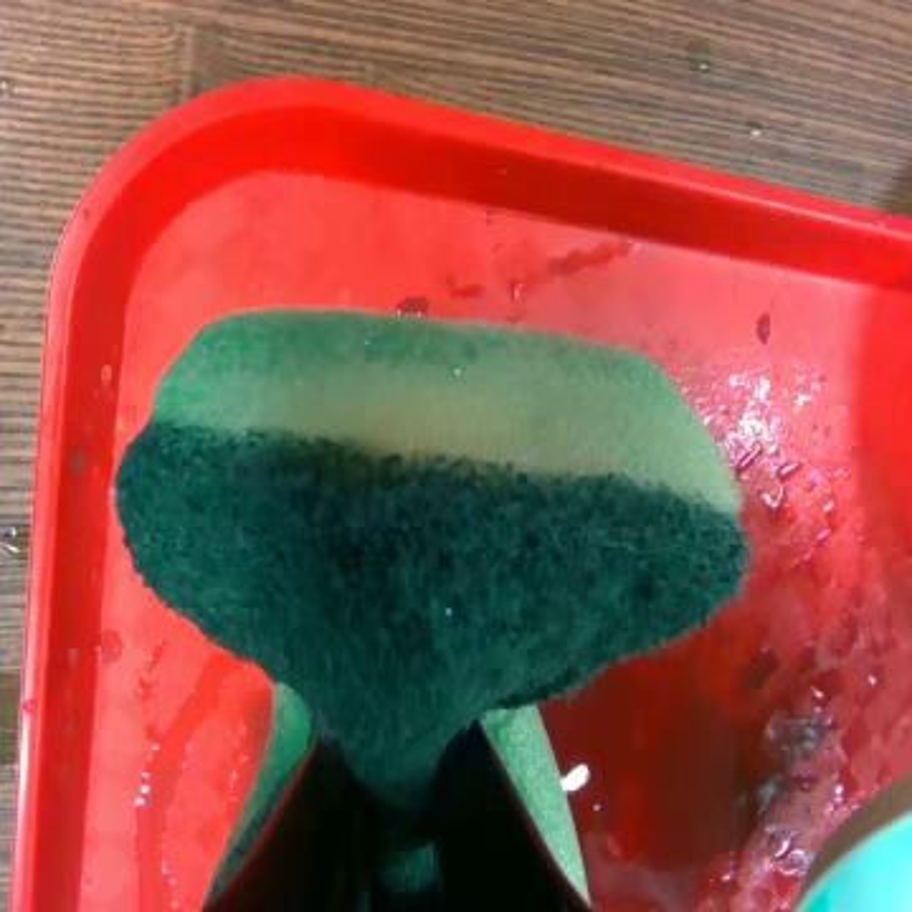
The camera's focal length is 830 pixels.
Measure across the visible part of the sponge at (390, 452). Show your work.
Actual span ≈ 4.2 cm
Endpoints: (296, 313), (554, 695)
Span in pixels = √((554 − 296)² + (695 − 313)²) = 461 px
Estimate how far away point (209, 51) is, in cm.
16.0
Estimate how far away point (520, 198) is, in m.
0.178
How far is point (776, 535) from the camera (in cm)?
22.7
